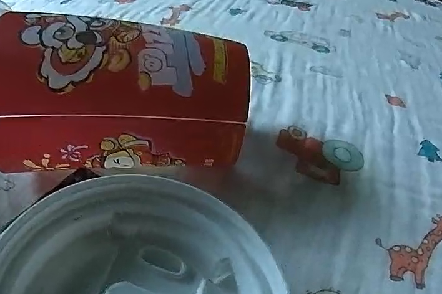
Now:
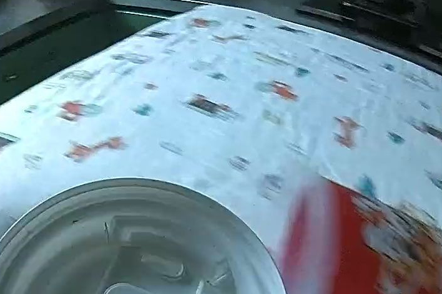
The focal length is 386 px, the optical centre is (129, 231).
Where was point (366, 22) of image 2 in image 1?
out of view
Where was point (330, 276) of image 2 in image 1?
out of view
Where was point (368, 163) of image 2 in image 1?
hidden
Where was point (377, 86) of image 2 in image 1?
out of view
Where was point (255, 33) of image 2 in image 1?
out of view
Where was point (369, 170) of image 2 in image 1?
hidden
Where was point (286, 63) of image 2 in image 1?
out of view
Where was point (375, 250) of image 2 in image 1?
[32, 44]
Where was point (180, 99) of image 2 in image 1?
hidden
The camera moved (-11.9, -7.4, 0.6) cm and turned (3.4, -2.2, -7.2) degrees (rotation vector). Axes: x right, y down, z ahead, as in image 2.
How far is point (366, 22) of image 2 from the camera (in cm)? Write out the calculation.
Same point in image 1: out of view, so can't triangulate
Depth ≈ 54.5 cm
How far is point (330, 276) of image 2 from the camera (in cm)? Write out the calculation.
Same point in image 1: out of view, so can't triangulate
Depth ≈ 12.8 cm
